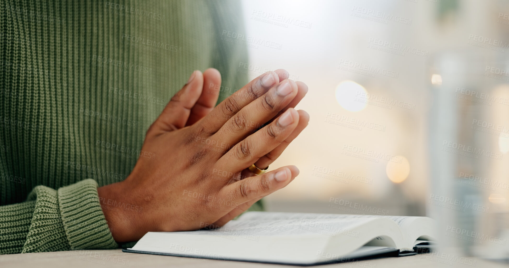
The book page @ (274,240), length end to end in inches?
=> 7.7
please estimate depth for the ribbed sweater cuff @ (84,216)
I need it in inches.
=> 16.9
